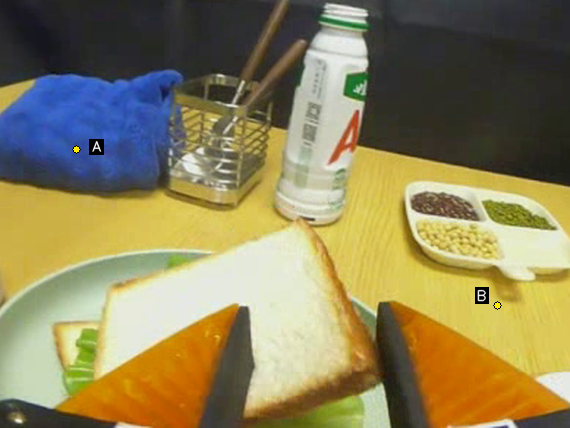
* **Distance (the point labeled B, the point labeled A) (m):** 0.355
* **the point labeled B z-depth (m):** 0.328
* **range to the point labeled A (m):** 0.367
